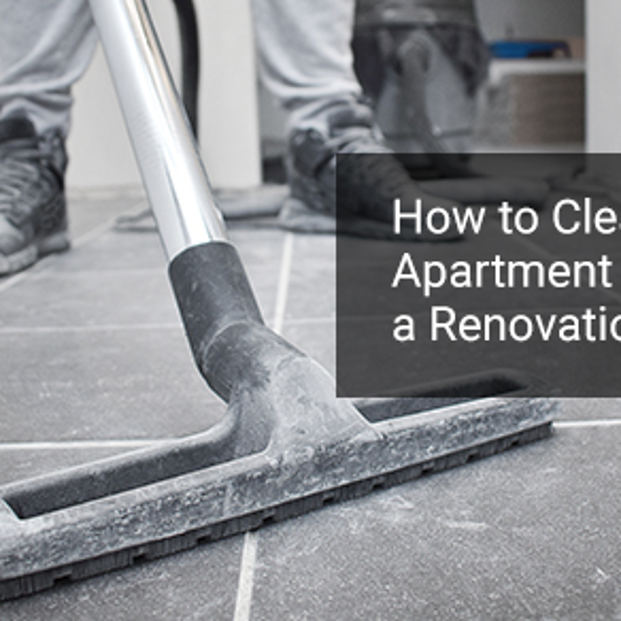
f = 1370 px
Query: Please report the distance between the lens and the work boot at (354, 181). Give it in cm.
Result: Approximately 148.6cm
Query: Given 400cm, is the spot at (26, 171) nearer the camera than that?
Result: Yes
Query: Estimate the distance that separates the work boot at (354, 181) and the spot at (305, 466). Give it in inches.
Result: Approximately 32.4in
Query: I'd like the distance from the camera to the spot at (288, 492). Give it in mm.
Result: Approximately 691mm
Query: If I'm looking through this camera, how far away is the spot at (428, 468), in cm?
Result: Approximately 73.3cm
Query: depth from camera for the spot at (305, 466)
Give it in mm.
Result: Approximately 694mm
